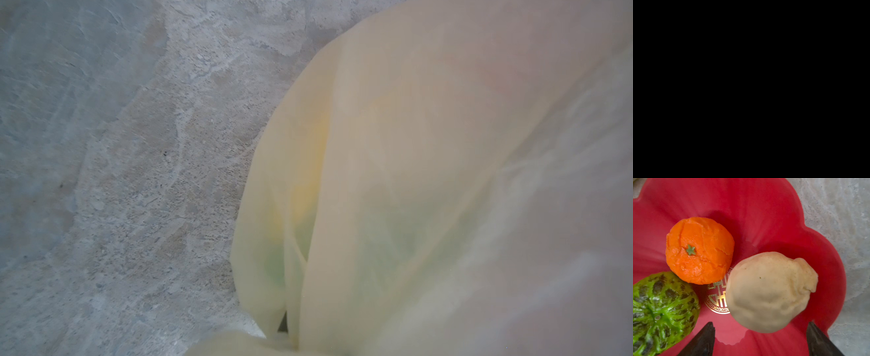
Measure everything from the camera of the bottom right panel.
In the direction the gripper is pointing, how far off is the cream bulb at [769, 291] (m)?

around 0.016 meters

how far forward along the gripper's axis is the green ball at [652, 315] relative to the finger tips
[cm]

around 1.1 centimeters

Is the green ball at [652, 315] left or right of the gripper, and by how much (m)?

left by 0.097 meters

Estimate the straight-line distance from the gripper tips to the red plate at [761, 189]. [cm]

around 11.4 centimeters

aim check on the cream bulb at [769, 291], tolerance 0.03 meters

yes

